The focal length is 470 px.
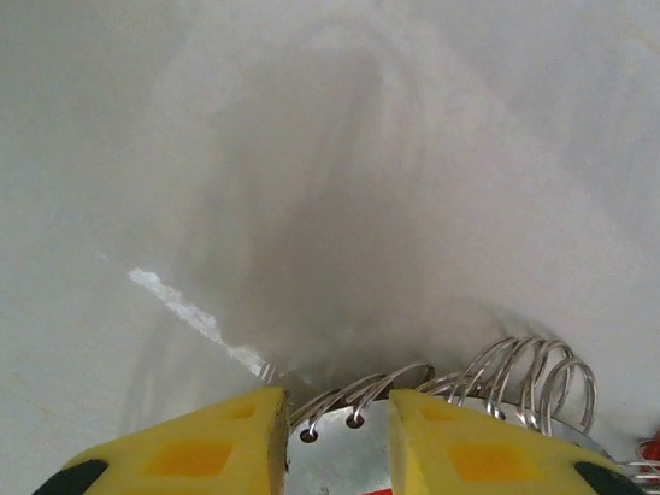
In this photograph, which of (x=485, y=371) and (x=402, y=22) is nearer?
(x=402, y=22)

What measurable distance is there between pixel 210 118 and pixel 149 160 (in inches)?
0.64

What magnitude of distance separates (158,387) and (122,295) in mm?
26

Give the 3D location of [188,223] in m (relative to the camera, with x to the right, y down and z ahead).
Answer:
(-0.032, -0.005, 0.107)

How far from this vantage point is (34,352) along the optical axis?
11.5 cm

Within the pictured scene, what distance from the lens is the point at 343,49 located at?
9.8cm

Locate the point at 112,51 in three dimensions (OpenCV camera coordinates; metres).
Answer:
(-0.045, -0.040, 0.096)

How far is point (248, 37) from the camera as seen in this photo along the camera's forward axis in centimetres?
9.6

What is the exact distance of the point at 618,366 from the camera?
0.122 meters

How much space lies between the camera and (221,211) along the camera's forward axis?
0.107 meters

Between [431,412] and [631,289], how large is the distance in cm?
7.0

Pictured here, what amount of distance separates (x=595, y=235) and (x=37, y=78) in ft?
0.422

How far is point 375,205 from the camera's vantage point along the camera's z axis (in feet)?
0.353

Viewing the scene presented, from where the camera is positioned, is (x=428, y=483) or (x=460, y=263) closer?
(x=428, y=483)

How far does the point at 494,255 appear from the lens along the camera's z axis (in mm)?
112

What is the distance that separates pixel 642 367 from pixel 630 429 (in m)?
0.019

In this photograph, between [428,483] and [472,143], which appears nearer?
[428,483]

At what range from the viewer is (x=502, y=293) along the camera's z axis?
115 millimetres

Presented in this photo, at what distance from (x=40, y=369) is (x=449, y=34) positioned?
0.404 feet

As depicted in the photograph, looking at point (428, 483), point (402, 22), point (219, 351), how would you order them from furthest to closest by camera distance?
point (219, 351), point (402, 22), point (428, 483)

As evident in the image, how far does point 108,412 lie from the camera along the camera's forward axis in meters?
0.120

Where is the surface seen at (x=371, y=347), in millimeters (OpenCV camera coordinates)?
(10, 25, 118)

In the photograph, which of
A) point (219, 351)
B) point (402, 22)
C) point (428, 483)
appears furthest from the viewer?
point (219, 351)
